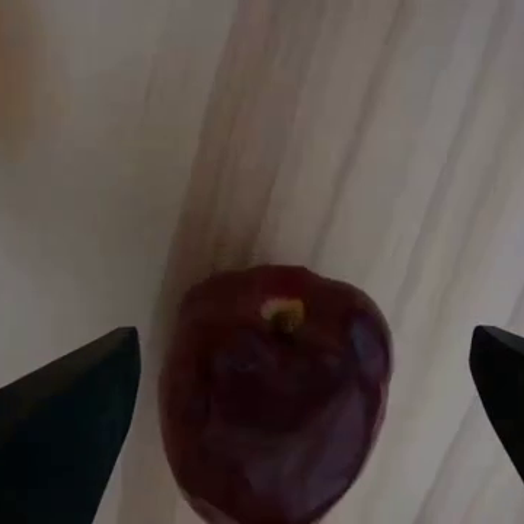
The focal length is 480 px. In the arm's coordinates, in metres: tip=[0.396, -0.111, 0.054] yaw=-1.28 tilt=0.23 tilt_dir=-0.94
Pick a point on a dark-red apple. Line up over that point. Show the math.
Dark-red apple: at (275, 386)
Spot straight below the gripper: (294, 319)
Error right in the image: about -0.007 m
Error up in the image: about -0.014 m
Image right, in the arm's axes = (cos(yaw), sin(yaw)) = (cos(-1.28), sin(-1.28)) = (0.287, -0.958)
Image up, in the arm's axes = (-sin(yaw), cos(yaw)) = (0.958, 0.287)
Move = error right * image right + error up * image up = -0.007 * (0.287, -0.958) + (-0.014) * (0.958, 0.287) = (-0.015, 0.003) m
Goal = tip + move = (0.396, -0.111) + (-0.015, 0.003) = (0.381, -0.108) m
Length of the move = sqrt((-0.015)^2 + 0.003^2) = 0.015 m
Lined up before the move (within 0.02 m)? 0.015 < 0.02, so yes
